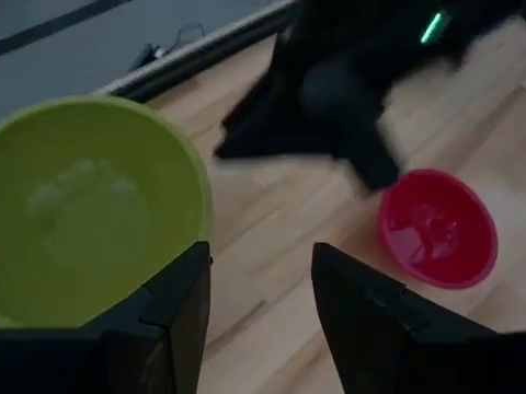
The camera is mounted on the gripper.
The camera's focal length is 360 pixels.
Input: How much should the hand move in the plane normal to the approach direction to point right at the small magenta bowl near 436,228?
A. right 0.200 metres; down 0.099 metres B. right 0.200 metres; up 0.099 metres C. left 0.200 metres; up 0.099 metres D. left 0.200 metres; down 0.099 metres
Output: A
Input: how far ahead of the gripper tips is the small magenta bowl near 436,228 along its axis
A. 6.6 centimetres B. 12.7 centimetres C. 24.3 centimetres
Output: C
